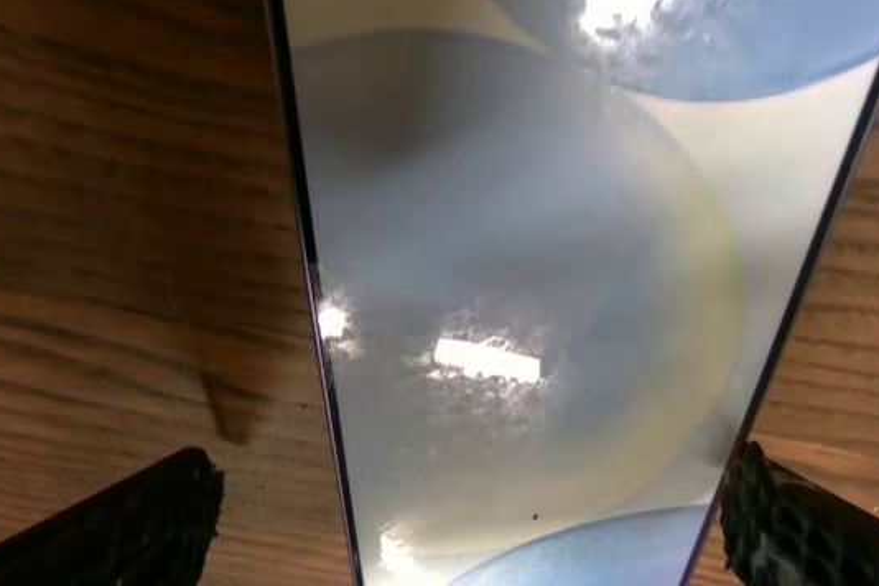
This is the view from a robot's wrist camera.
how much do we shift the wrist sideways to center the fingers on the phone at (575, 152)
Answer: right by 0.014 meters
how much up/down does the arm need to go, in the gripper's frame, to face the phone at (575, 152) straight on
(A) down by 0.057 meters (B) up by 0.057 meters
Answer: (B) up by 0.057 meters
